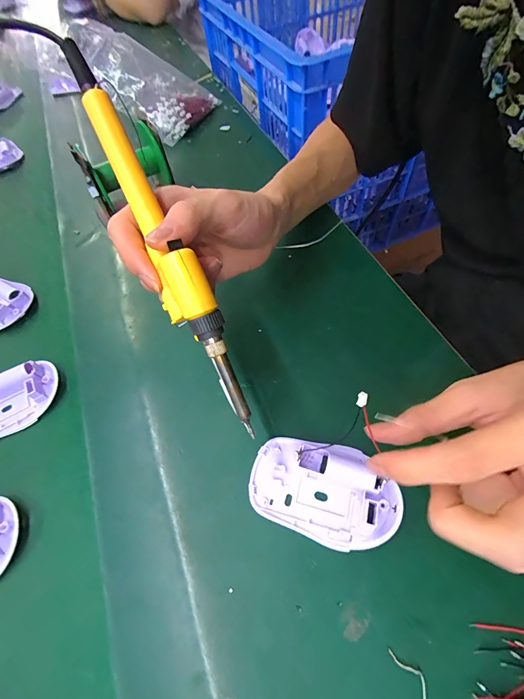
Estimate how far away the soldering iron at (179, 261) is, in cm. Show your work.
Edges: (71, 45), (252, 437)
Physical size across the line of sight: about 24.9 cm
Apparent size = sqrt((252 - 71)^2 + (437 - 45)^2) = 432 px
Focal length: about 330 px
Depth = focal length * physical size / apparent size = 330 * 24.9 / 432 = 19.0 cm
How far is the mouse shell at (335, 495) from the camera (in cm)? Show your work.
Edges: (255, 458), (400, 525)
Physical size across the line of sight: about 10.7 cm
Apparent size = sqrt((400 - 255)^2 + (525 - 458)^2) = 160 px
Depth = focal length * physical size / apparent size = 330 * 10.7 / 160 = 22.1 cm
